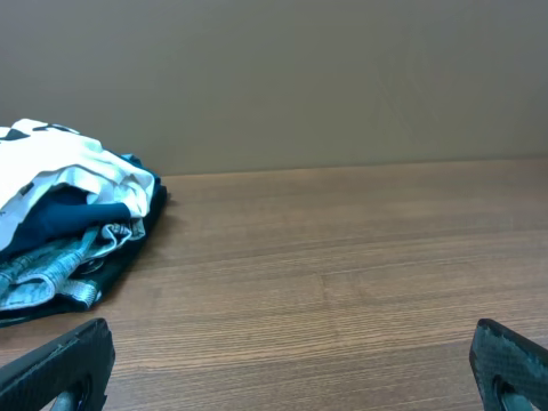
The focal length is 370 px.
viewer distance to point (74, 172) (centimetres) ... 37.7
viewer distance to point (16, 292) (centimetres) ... 33.7
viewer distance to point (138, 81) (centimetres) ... 54.7
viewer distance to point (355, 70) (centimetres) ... 56.0
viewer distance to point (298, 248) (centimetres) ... 43.4
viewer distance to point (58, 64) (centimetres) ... 52.6
